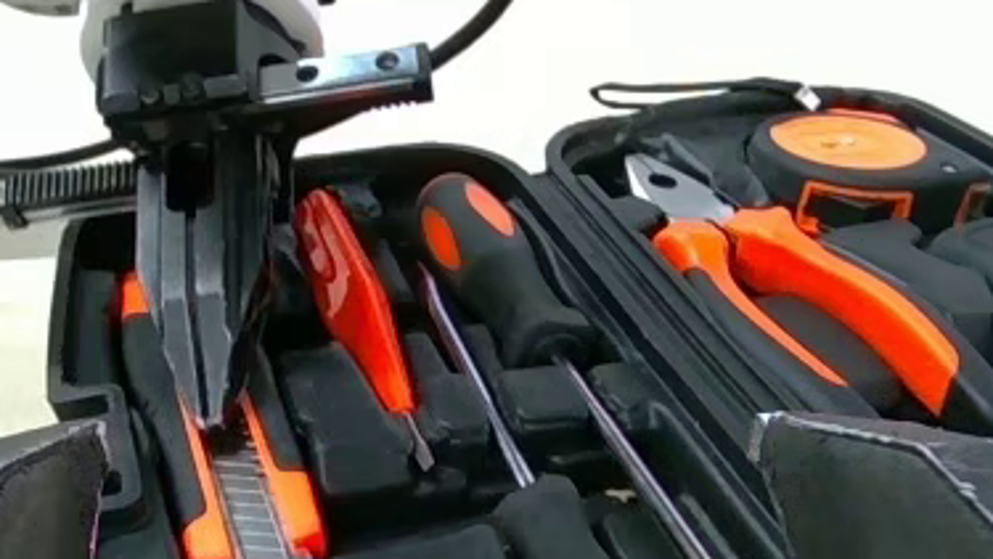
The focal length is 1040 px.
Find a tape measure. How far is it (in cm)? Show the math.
Location: (843, 165)
Opposite edges: (756, 172), (983, 172)
Size in pixels = 983 - 756 = 227 px
True size: about 6.5 cm
Distance = focal length * true size / size in pixels = 1040 * 6.5 / 227 = 29.8 cm
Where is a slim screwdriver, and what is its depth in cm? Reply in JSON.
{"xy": [472, 237], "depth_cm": 28.8}
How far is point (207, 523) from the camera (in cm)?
21.9
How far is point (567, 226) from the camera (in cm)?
29.0
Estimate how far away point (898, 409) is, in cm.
24.6
